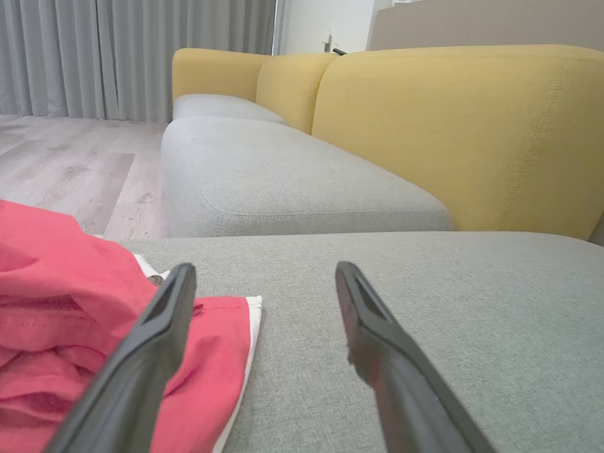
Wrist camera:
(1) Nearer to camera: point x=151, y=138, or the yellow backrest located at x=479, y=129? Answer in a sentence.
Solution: The closer one is the yellow backrest located at x=479, y=129.
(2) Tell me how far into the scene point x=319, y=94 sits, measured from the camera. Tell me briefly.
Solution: Maybe 63.1 in.
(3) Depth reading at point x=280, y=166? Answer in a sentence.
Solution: I'd say 30.6 in.
